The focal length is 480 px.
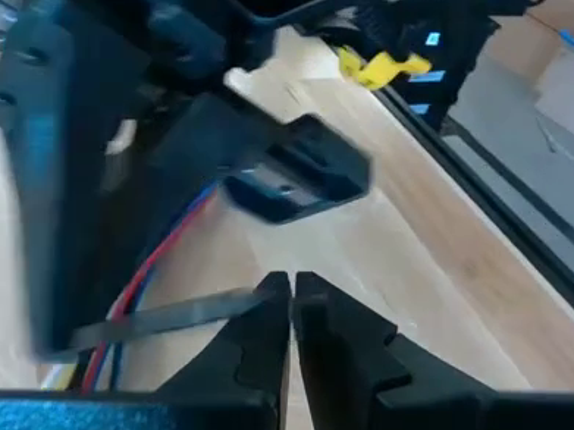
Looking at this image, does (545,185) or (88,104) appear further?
(545,185)

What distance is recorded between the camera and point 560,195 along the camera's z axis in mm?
1795

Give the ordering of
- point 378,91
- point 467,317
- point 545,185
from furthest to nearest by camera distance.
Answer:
point 545,185, point 378,91, point 467,317

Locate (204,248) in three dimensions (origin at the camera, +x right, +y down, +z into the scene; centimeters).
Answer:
(-3.8, 1.5, 21.4)

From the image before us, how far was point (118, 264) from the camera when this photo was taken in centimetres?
11.6

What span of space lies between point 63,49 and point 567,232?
72.26 inches

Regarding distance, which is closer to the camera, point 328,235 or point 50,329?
point 50,329

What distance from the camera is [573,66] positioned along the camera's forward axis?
2092 millimetres

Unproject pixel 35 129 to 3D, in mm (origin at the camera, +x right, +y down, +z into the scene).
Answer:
(-64, -22, 115)

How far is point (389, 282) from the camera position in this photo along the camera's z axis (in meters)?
0.225

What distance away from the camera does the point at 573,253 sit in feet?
5.225

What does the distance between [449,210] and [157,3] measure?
20.4 centimetres

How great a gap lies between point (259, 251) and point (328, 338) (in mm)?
145

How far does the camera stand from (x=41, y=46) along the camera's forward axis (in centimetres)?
10.8

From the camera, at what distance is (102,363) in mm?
165

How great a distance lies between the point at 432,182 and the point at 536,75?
2350 mm

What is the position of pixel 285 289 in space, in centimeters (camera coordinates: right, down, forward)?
(-0.1, 1.4, 9.2)

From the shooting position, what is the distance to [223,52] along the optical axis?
0.429ft

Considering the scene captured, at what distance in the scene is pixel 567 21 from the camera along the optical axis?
216.0cm

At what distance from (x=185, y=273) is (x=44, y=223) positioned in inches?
3.86

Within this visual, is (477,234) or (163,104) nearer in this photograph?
(163,104)

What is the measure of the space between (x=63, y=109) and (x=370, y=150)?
216 millimetres

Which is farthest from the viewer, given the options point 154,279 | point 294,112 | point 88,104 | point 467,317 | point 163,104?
point 294,112
